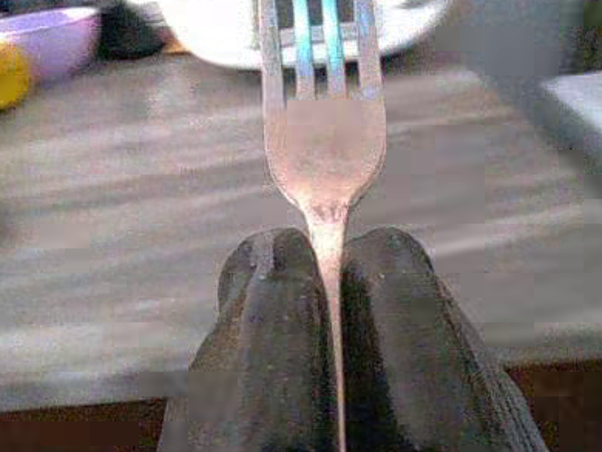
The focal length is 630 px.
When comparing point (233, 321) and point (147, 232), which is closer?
point (233, 321)

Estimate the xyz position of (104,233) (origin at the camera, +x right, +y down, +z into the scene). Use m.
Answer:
(-0.110, 0.005, 0.348)

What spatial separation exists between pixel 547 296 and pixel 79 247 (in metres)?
0.235

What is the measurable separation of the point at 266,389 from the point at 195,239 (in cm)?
27.4

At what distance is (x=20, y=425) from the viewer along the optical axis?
0.841 ft

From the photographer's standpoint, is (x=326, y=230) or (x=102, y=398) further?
(x=102, y=398)

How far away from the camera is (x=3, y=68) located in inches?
23.29

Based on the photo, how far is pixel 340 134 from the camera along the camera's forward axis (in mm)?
119

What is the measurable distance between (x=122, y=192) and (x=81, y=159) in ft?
0.271

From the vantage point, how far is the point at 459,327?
7.1cm

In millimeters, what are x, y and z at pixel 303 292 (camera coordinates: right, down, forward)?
(0, 8, 73)

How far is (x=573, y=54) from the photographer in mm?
819

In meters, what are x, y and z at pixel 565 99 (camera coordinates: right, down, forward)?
(0.205, -0.098, 0.492)

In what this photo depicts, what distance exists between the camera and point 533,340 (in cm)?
23.6

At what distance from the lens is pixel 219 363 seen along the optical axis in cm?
6.5

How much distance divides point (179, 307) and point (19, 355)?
0.226ft

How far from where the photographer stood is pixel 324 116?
0.397ft

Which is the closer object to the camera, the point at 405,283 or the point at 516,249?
the point at 405,283

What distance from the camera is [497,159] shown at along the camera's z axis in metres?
0.377

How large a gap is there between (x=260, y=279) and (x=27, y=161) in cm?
44.3

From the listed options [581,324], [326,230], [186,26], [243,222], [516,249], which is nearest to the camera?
[326,230]

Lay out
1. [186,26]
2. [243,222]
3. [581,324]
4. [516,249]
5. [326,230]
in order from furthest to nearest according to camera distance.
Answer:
[186,26] → [243,222] → [516,249] → [581,324] → [326,230]

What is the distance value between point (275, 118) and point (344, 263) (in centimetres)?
4.0
